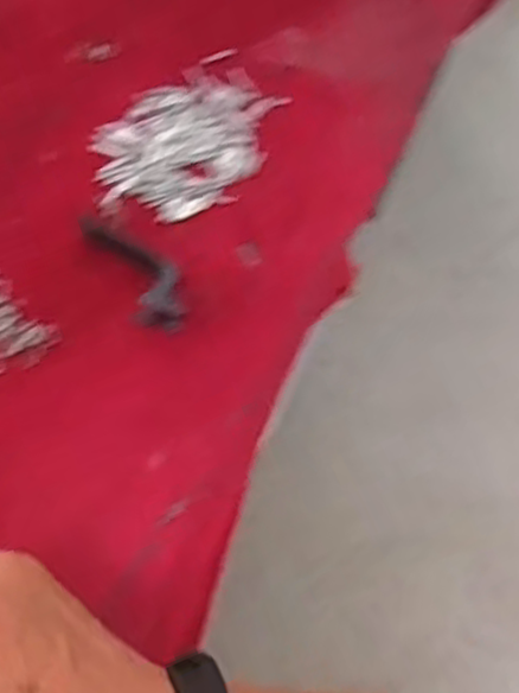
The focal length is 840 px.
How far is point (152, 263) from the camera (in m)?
0.457
